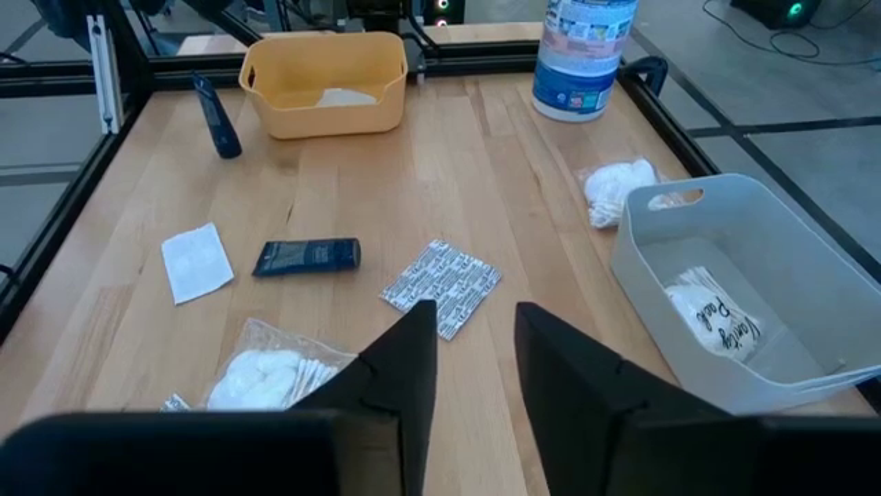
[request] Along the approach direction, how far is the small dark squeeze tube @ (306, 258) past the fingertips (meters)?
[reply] Around 0.299 meters forward.
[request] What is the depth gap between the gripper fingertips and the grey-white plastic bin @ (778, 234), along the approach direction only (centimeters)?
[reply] It's 28.1 centimeters.
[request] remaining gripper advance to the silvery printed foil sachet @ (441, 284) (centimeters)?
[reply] 29.4 centimeters or so.
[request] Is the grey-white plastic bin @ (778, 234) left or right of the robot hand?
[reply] The grey-white plastic bin @ (778, 234)? right.
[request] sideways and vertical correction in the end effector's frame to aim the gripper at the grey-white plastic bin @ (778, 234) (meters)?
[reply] You'd move 0.294 meters right and 0.074 meters down.
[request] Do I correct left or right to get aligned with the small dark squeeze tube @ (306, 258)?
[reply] Hmm, left.
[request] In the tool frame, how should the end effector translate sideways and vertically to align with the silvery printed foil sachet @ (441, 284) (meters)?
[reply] Shift 0.009 meters left and 0.130 meters down.
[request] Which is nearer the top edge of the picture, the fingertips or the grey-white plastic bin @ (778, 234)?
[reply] The grey-white plastic bin @ (778, 234) is nearer the top of the picture than the fingertips.
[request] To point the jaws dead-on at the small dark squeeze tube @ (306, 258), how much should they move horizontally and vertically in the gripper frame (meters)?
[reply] You'd move 0.138 meters left and 0.105 meters down.
